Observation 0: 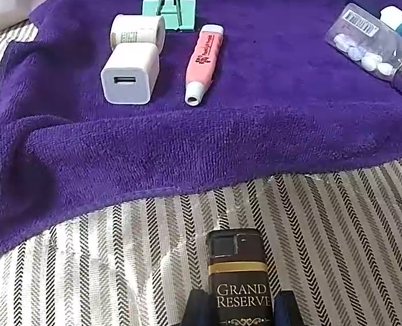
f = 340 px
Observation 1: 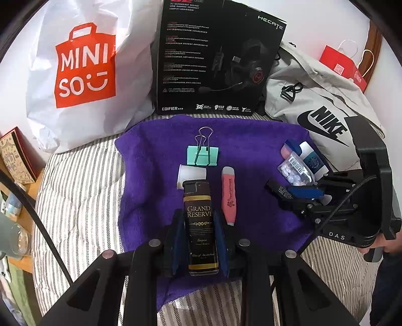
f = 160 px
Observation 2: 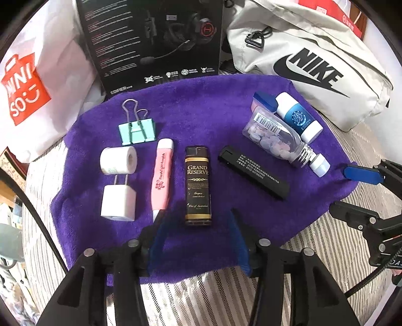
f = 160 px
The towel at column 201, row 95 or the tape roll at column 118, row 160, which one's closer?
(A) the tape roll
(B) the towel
(A) the tape roll
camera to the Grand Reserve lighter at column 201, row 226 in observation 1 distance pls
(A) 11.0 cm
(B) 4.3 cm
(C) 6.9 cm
(A) 11.0 cm
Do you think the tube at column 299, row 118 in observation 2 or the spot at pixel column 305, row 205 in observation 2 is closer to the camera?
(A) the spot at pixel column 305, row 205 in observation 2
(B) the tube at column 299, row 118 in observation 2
(A) the spot at pixel column 305, row 205 in observation 2
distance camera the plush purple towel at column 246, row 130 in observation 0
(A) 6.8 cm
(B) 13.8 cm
(B) 13.8 cm
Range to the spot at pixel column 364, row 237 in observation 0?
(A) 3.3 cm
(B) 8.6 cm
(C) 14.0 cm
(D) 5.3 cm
(C) 14.0 cm
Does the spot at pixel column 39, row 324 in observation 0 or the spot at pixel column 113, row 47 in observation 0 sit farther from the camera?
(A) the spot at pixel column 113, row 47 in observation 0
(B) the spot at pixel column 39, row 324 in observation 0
(A) the spot at pixel column 113, row 47 in observation 0
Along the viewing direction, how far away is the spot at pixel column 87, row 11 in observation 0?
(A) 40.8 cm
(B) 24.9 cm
(B) 24.9 cm
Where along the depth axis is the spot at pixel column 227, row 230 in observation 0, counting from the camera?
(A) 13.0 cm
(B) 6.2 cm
(A) 13.0 cm
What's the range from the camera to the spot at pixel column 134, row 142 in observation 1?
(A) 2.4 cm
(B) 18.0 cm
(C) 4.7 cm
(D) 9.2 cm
(B) 18.0 cm
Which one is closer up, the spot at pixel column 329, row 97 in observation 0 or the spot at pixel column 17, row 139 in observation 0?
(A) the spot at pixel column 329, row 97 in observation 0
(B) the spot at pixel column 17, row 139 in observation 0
(B) the spot at pixel column 17, row 139 in observation 0
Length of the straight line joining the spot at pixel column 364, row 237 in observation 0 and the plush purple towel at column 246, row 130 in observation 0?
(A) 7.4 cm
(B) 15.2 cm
(A) 7.4 cm
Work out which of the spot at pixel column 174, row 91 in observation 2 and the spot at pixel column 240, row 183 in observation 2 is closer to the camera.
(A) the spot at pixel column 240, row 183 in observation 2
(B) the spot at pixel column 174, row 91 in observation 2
(A) the spot at pixel column 240, row 183 in observation 2
